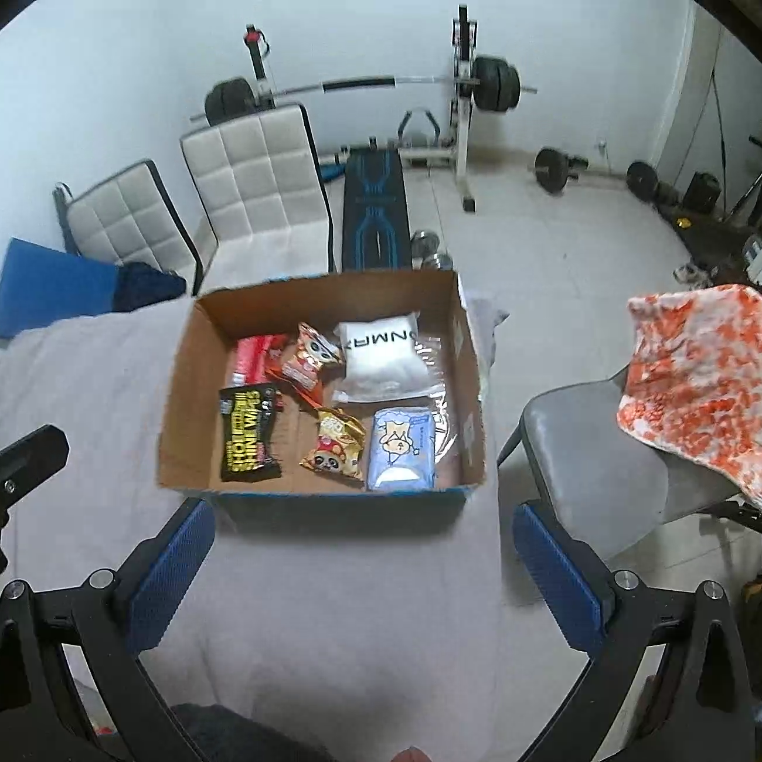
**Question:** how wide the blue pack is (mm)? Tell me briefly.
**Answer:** Just about 70 mm.

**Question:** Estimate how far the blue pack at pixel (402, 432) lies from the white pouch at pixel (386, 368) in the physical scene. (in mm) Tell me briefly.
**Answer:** That's roughly 74 mm.

